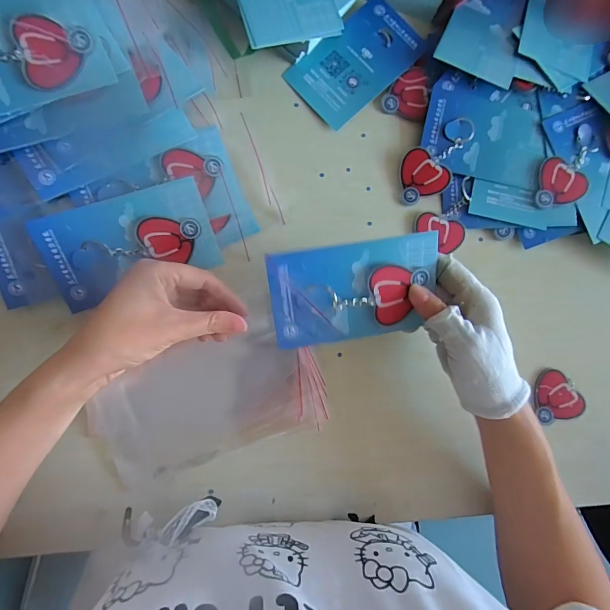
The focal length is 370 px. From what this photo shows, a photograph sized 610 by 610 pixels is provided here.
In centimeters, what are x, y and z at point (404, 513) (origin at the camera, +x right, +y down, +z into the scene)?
(9.5, 19.9, 35.3)

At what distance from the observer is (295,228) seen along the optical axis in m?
0.359

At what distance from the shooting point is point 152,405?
0.333 metres

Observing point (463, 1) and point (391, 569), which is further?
point (463, 1)

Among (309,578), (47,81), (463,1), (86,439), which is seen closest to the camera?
(309,578)

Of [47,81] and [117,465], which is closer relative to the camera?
[47,81]

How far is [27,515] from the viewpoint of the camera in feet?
0.949

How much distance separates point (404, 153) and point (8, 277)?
378mm

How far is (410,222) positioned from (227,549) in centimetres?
31.7

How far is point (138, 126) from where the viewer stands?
0.306 metres

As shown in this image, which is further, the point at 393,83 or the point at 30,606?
the point at 393,83

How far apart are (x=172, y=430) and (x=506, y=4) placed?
0.545m

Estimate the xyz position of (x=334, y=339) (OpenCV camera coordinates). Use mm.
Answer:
(24, 28, 301)

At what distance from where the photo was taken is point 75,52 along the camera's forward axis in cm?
27.7

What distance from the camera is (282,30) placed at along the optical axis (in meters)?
0.312

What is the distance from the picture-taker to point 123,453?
12.69 inches

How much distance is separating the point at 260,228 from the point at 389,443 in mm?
242

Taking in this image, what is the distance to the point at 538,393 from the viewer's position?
0.373 metres

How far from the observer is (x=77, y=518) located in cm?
30.8

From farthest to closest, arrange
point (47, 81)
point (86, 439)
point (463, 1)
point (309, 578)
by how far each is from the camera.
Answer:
point (463, 1) > point (86, 439) > point (47, 81) > point (309, 578)

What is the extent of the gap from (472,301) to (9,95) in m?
0.378

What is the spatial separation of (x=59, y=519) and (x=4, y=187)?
272 millimetres

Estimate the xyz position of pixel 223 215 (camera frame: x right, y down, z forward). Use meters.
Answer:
(-0.074, -0.082, 0.338)
